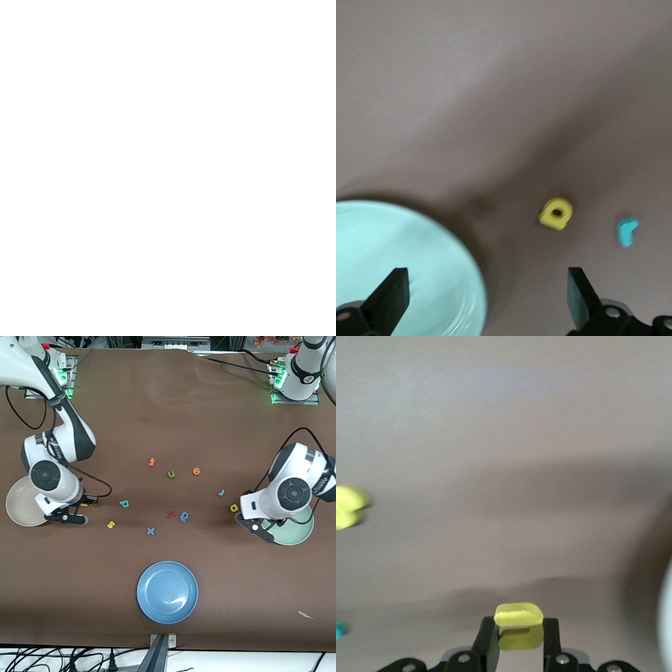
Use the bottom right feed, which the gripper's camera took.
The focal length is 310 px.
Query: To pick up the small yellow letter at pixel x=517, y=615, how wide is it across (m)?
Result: Somewhere near 0.023 m.
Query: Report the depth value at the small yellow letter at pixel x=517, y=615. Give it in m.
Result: Depth: 0.148 m.
